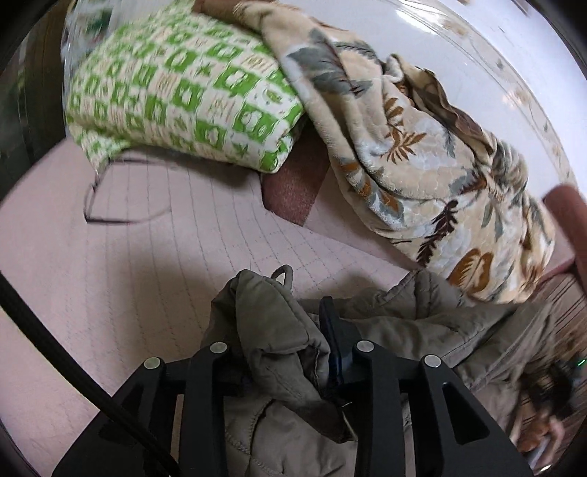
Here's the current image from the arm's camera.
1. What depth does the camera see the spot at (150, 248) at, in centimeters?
25.6
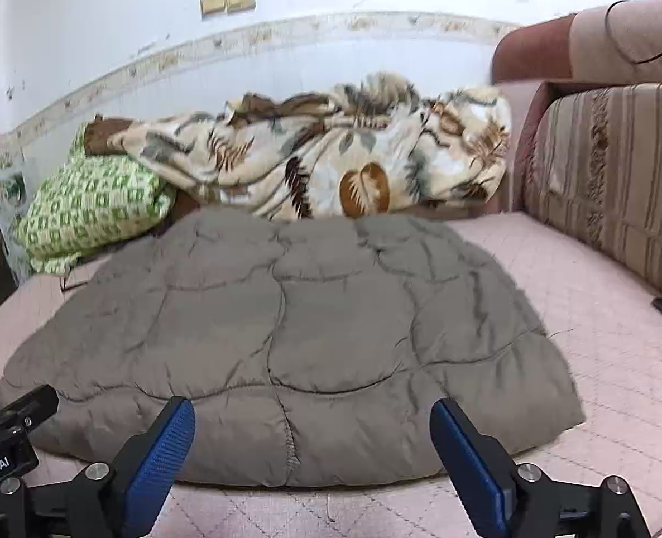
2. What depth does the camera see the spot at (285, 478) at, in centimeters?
17.9
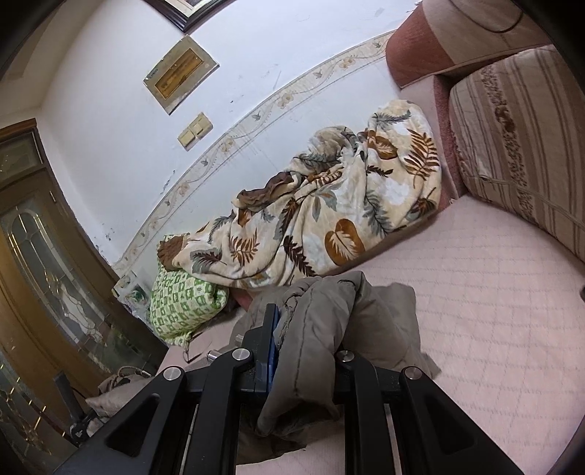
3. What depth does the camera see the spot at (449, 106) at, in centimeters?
39.1
